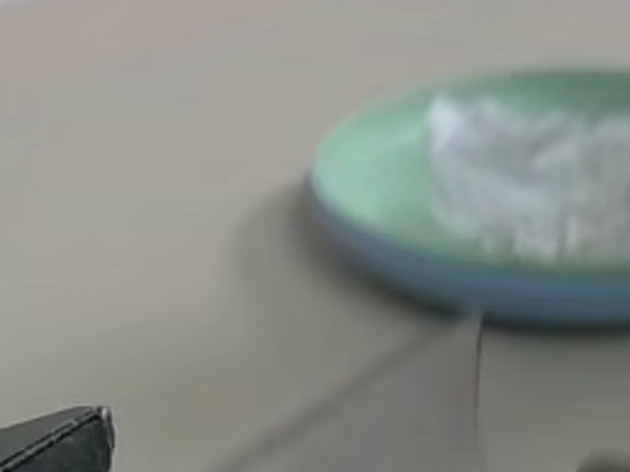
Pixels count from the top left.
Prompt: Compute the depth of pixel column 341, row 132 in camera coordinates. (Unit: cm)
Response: Maybe 41.1 centimetres.

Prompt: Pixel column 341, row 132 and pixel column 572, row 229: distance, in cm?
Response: Somewhere around 12.1 centimetres.

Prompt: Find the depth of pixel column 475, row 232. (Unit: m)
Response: It's about 0.329 metres away.

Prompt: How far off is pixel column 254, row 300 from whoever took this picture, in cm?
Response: That's 34.5 centimetres.

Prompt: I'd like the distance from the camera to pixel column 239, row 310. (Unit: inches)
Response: Roughly 13.4 inches from the viewpoint.

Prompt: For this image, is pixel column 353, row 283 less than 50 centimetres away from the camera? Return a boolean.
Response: True

